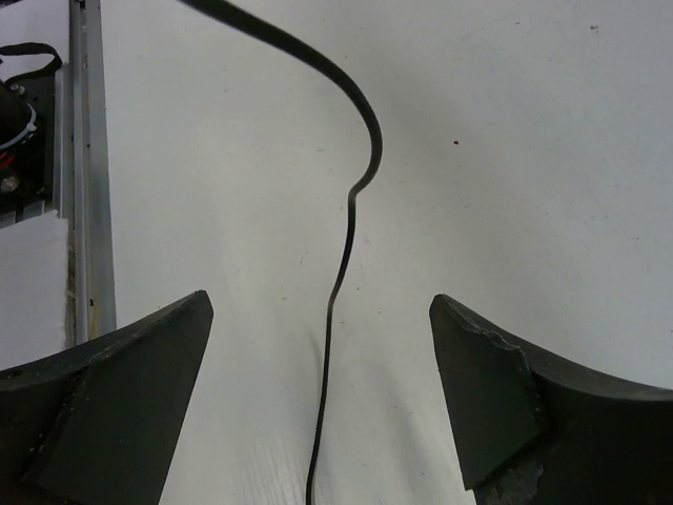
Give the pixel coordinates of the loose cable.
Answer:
(352, 210)

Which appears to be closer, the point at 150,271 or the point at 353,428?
the point at 353,428

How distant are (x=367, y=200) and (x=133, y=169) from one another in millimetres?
236

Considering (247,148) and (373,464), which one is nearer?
(373,464)

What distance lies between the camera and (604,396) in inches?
2.41

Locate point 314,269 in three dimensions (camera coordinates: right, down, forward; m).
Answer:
(-0.017, 0.009, 0.319)

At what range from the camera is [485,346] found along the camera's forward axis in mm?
101

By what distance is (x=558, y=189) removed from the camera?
0.318 metres

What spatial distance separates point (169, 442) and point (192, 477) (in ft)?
0.582

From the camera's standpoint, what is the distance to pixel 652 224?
0.961ft

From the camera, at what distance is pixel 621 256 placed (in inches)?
11.27

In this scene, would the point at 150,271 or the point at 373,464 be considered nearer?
the point at 373,464

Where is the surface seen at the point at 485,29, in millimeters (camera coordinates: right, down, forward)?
(151, -232, 414)

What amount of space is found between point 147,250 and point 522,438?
1.113 ft

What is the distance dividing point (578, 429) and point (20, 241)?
46.1 cm

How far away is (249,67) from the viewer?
44.4 cm

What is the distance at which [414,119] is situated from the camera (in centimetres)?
37.3

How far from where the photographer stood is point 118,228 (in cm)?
36.9
